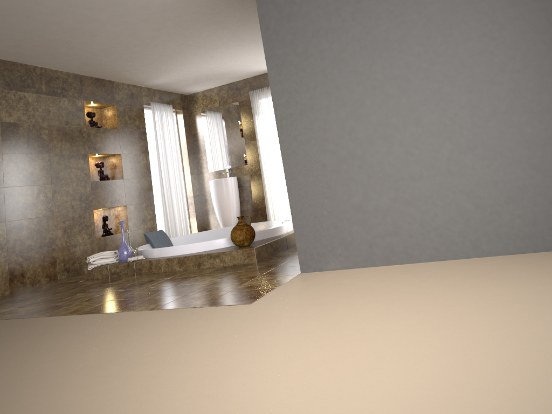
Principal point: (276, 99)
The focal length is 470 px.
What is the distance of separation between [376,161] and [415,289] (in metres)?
0.93

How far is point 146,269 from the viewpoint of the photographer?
446 centimetres

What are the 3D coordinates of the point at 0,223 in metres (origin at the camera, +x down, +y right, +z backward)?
(1.28, -2.83, -4.80)

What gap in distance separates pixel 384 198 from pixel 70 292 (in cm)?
292

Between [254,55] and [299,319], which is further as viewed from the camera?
[254,55]

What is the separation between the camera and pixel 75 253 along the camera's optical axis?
5522 mm

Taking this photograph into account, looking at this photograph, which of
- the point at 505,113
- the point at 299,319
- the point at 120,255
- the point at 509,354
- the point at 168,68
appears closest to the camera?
the point at 509,354

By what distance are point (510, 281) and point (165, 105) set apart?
6.32 m

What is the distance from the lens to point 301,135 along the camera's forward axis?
10.7 feet

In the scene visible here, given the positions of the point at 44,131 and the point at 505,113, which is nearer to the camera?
the point at 505,113

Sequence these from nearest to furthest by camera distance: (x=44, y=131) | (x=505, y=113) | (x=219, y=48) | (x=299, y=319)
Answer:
(x=299, y=319), (x=505, y=113), (x=44, y=131), (x=219, y=48)

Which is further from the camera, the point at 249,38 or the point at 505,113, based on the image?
the point at 249,38

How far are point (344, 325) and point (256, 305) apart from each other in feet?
2.36

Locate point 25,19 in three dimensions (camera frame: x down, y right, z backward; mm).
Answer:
(-752, -2338, -4341)

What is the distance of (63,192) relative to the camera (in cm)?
557

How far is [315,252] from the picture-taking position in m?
3.13

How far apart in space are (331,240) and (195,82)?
4.99m

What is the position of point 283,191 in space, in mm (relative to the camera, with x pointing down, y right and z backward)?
(1441, 115, -7355)

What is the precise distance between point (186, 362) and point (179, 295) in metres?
1.40

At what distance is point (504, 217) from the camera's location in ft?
8.79

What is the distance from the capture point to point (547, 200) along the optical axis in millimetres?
2601

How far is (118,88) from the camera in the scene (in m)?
6.82

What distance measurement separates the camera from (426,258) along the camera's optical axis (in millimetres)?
2837
